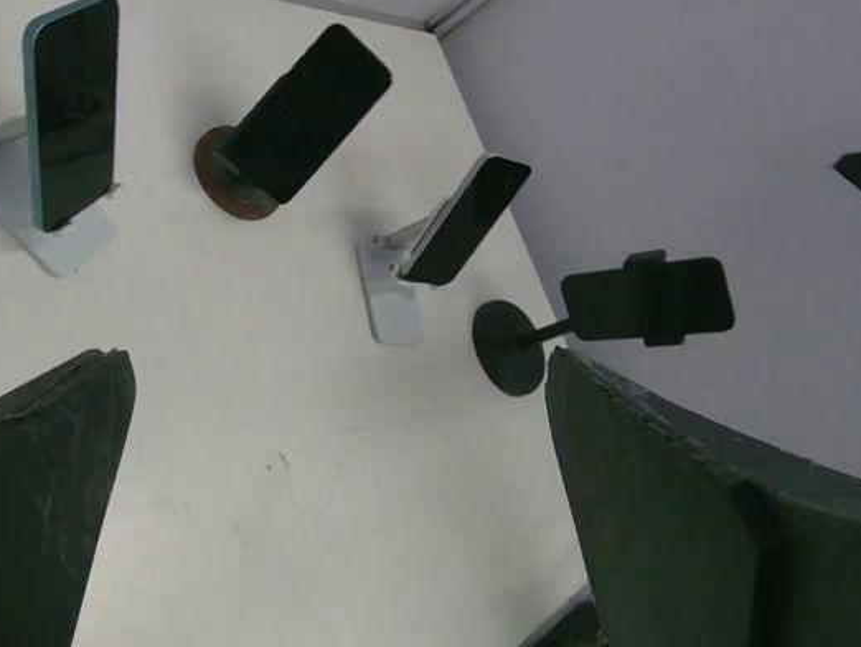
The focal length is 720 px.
If the arm on the image's right takes whichever of the two is further right, which does it take, the black phone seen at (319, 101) or the round black disc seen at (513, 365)?

the round black disc

If you edit the photo so the black phone and the round black disc trade places, would the round black disc then be on the right or left of the black phone?

left

